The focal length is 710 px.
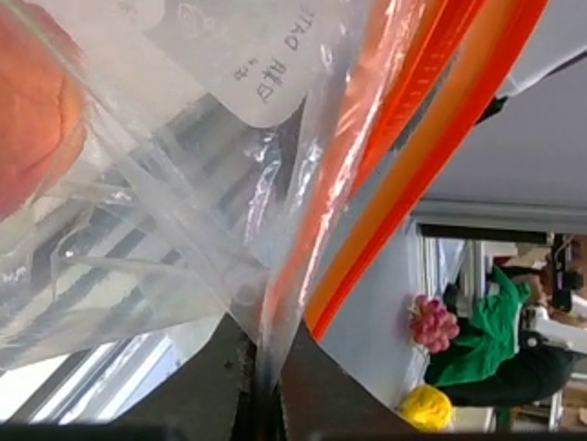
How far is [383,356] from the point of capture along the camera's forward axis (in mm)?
844

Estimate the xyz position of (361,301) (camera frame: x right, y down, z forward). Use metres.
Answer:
(0.069, 0.083, 0.747)

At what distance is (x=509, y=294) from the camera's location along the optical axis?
1.439 m

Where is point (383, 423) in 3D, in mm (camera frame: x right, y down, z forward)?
(10, 23, 82)

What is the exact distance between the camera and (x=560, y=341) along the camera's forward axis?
1.474 metres

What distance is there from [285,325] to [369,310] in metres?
0.672

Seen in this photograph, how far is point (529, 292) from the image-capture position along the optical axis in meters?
1.473

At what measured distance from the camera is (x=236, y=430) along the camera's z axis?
7.9cm

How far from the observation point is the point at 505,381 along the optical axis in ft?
5.096

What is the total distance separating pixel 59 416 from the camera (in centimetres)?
32.9

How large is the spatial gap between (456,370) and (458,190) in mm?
664

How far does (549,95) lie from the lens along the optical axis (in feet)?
2.665

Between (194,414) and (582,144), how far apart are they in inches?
32.48

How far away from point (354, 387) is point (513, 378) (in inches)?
61.35

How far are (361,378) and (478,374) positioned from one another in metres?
0.766

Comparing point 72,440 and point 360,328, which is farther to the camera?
point 360,328

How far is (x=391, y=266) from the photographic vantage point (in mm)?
842

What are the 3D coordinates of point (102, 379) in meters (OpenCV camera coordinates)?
(-0.098, 0.080, 0.359)

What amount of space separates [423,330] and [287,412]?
866 millimetres
